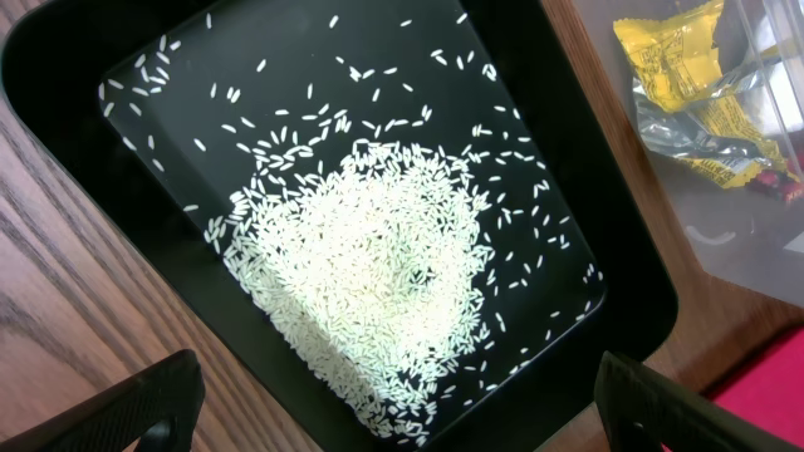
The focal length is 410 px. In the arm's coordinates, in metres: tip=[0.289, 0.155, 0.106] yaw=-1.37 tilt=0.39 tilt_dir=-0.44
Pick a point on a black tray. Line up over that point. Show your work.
Black tray: at (79, 35)
Going straight down, the gripper lands at: (345, 262)
Offset right in the picture ≈ -0.097 m
Offset up in the picture ≈ 0.093 m
Picture right, in the arm's axes = (cos(yaw), sin(yaw)) = (cos(-1.37), sin(-1.37)) = (0.199, -0.980)
Picture up, in the arm's axes = (-sin(yaw), cos(yaw)) = (0.980, 0.199)
Move = offset right × picture right + offset up × picture up = -0.097 × (0.199, -0.980) + 0.093 × (0.980, 0.199) = (0.072, 0.114) m
New position = tip + move = (0.289, 0.155) + (0.072, 0.114) = (0.361, 0.269) m
Length of the move = √(0.072² + 0.114²) = 0.135 m
Lined up before the move (within 0.02 m)? 0.135 ≥ 0.02, so no
